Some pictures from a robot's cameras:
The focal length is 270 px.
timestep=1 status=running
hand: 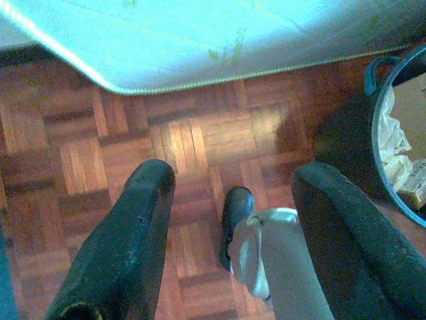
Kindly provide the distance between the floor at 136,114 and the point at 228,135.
About 8.8 inches, straight-line.
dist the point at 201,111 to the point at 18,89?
approx 17.2 inches
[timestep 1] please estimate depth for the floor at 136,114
It's roughly 25.1 inches from the lens.
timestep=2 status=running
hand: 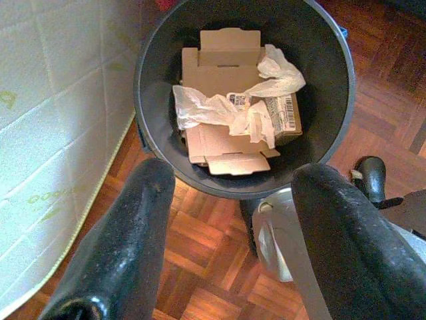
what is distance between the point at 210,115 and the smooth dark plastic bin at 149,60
They're about 6.5 inches apart.
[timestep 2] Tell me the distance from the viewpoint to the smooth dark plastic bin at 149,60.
I'd estimate 14.9 inches.
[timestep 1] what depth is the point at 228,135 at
25.4 inches or so.
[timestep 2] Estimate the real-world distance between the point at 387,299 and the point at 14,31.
They're about 13.5 inches apart.
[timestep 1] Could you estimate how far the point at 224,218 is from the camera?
Maybe 25.0 inches.
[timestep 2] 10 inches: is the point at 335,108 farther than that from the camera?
yes
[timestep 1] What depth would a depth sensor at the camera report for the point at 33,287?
25.1 inches, roughly.
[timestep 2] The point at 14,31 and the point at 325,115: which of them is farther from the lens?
That's the point at 325,115.
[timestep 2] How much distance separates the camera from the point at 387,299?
I'd estimate 2.1 inches.
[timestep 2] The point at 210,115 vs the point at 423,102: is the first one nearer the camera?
yes
